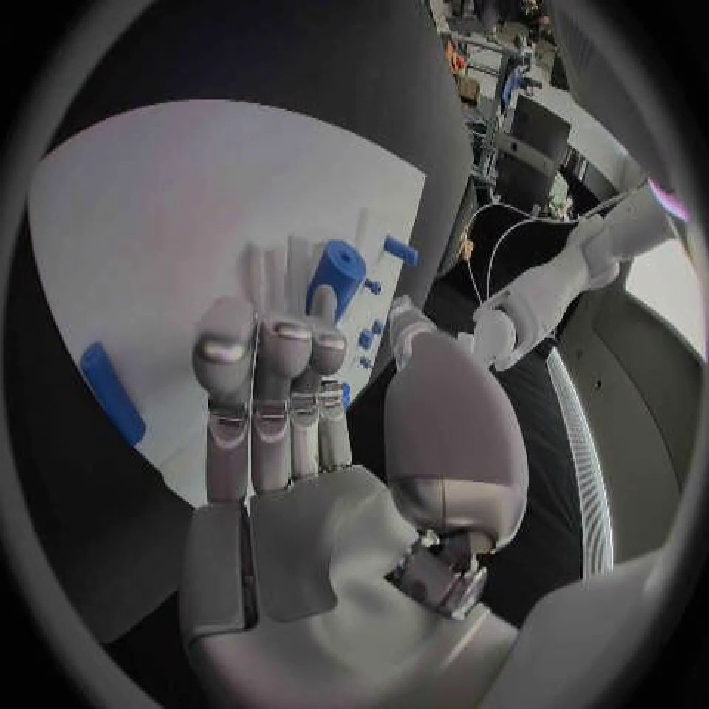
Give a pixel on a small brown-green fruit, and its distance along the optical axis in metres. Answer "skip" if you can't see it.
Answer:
skip
What is the true 3D distance from point x=226, y=225 to the cylinder at x=336, y=276, in metres? Answer "skip" if you can't see it.
Answer:
0.071 m
Taking depth into account, what's the distance between point x=198, y=482 and point x=333, y=262, in metres?
Answer:
0.206 m
